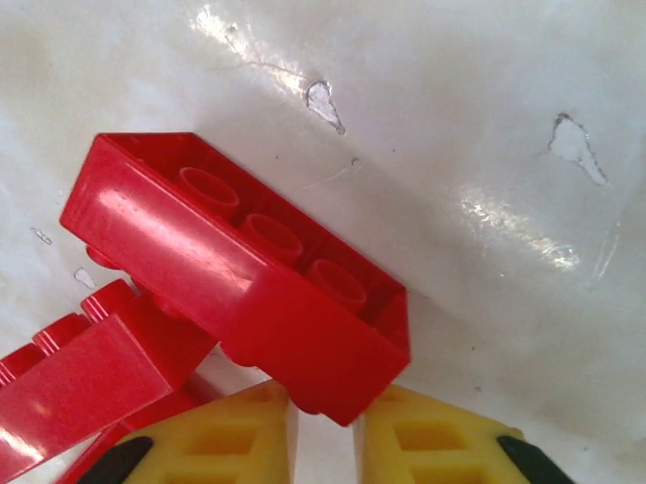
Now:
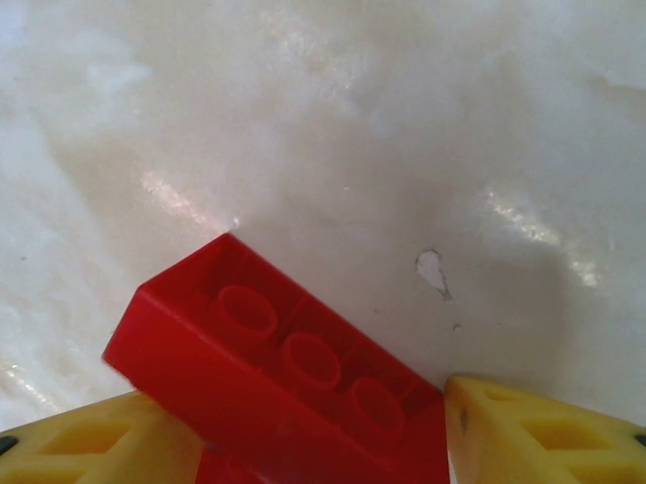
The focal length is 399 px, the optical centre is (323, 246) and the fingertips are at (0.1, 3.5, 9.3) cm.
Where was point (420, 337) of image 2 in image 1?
[321, 178]
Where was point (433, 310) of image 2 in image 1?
[329, 146]
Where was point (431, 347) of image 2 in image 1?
[333, 187]
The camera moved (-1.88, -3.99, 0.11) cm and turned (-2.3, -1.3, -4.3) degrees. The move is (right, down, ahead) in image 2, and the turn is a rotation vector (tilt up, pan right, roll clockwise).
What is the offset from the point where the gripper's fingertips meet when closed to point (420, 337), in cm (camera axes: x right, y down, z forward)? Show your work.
Same point in image 1: (321, 178)
Lens distortion: small
Corrected for the turn = (321, 178) rotated by (2.3, 1.3, 4.3) degrees = (336, 162)
Shift in y = 162 - 337 = -175 px
Pixels from centre = 162 - 246 = -84 px
Depth = (focal length * move down - pixels from centre * move ahead) / shift = (399 * (-3.99) - (-84) * 0.11) / (-175) = (-1592.01 - (-9.24)) / (-175) = -1582.77 / (-175) = 9.0 cm
Right of the camera = (x - centre x) * depth / focal length = (420 - 323) * 9.0 / 399 = 2.2 cm
Down from the camera = (y - centre y) * depth / focal length = (337 - 246) * 9.0 / 399 = 2.1 cm
From the fingertips = (right, down, depth) - fingertips = (2.2, 2.1, 9.0) - (0.1, 3.5, 9.3) = (2.1, -1.4, -0.3) cm
Between the fingers? maybe
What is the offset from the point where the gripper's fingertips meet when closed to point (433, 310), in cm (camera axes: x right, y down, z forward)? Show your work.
Same point in image 1: (329, 146)
Lens distortion: small
Corrected for the turn = (329, 146) rotated by (2.3, 1.3, 4.3) degrees = (346, 130)
Shift in y = 130 - 310 = -180 px
Pixels from centre = 130 - 246 = -116 px
Depth = (focal length * move down - pixels from centre * move ahead) / shift = (399 * (-3.99) - (-116) * 0.11) / (-180) = (-1592.01 - (-12.76)) / (-180) = -1579.25 / (-180) = 8.8 cm
Right of the camera = (x - centre x) * depth / focal length = (433 - 323) * 8.8 / 399 = 2.4 cm
Down from the camera = (y - centre y) * depth / focal length = (310 - 246) * 8.8 / 399 = 1.4 cm
From the fingertips = (right, down, depth) - fingertips = (2.4, 1.4, 8.8) - (0.1, 3.5, 9.3) = (2.3, -2.1, -0.5) cm
Between the fingers? no
